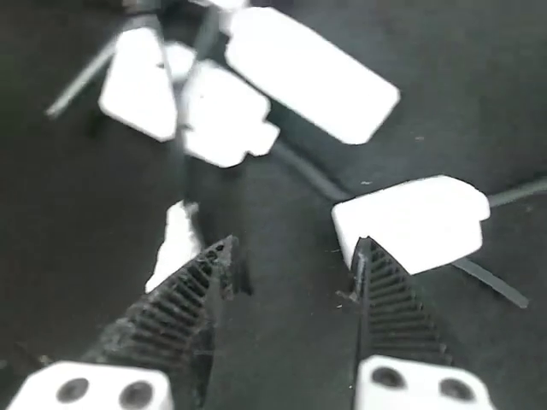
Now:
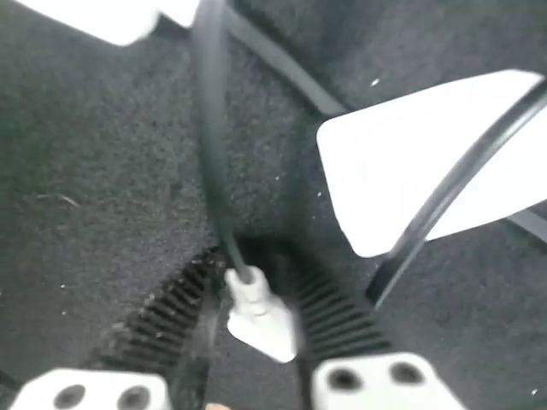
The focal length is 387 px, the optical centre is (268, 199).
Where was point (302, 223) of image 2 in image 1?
[323, 264]
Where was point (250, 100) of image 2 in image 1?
[292, 186]
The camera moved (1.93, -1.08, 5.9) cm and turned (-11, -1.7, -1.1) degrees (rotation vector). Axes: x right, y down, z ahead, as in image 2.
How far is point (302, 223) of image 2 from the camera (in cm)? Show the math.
Same point in image 1: (323, 264)
Lens distortion: small
Corrected for the turn = (323, 264) rotated by (11, 1.7, 1.1) degrees = (333, 190)
Parallax in y = 190 - 223 = -33 px
Pixels from centre = 190 - 199 = -9 px
Depth = (focal length * move down - pixels from centre * move ahead) / parallax = (387 * (-1.08) - (-9) * 5.9) / (-33) = (-417.96 - (-53.1)) / (-33) = -364.86 / (-33) = 11.1 cm
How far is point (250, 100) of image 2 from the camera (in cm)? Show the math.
Same point in image 1: (292, 186)
Lens distortion: small
Corrected for the turn = (292, 186) rotated by (11, 1.7, 1.1) degrees = (305, 111)
Parallax in x = 305 - 250 = 55 px
Pixels from centre = 305 - 268 = 37 px
Depth = (focal length * move right - pixels from centre * move ahead) / parallax = (387 * 1.93 - 37 * 5.9) / 55 = (746.91 - 218.3) / 55 = 528.61 / 55 = 9.6 cm
